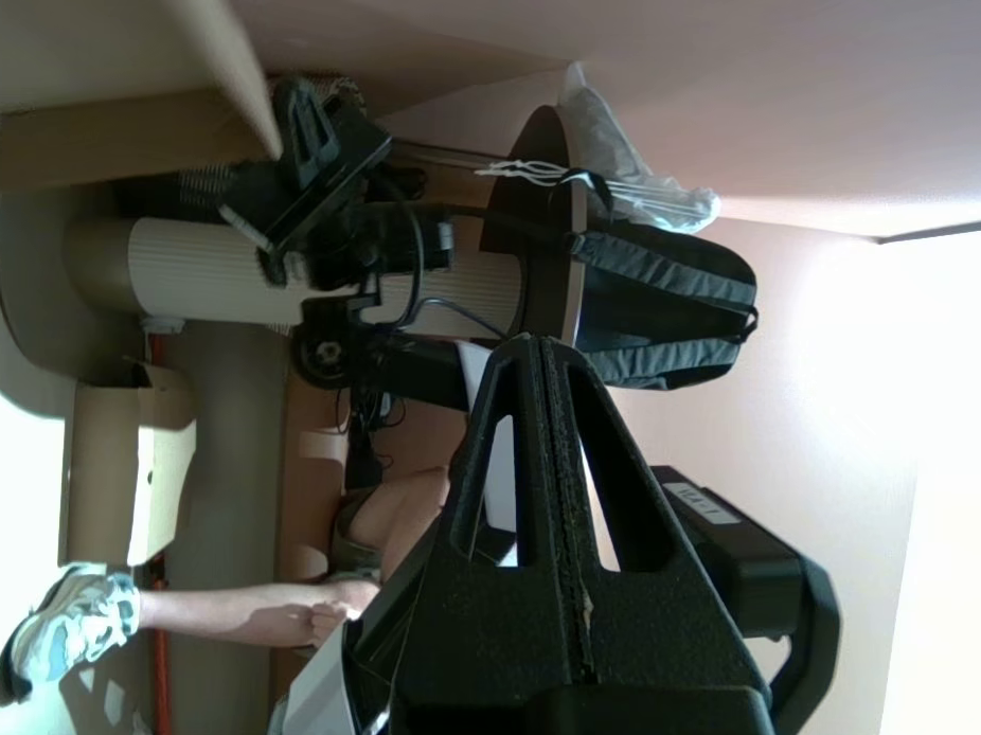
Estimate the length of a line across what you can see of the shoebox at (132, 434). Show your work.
Physical size ≈ 32.9 cm
Edge pixels: (124, 564), (137, 364)
Size in the image = √((137 - 124)² + (564 - 364)²) = 200 px
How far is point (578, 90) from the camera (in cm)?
95.3
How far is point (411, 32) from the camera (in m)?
0.884
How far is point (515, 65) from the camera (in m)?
0.967
